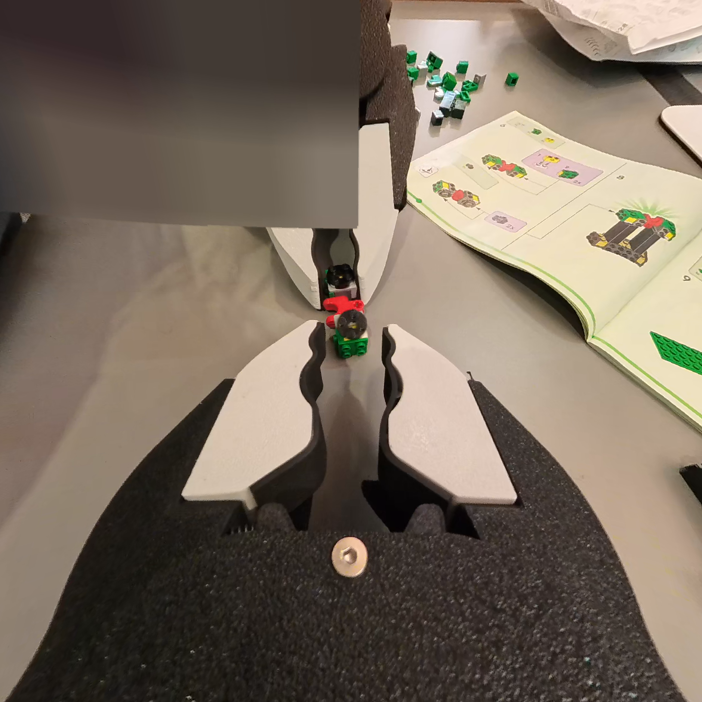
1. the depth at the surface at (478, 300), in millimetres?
193 millimetres
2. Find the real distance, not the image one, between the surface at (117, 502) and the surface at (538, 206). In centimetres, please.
28.7 centimetres
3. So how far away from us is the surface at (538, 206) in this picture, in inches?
8.9 inches
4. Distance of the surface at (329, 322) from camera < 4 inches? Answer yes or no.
no
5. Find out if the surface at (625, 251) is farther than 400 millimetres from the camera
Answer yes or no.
no
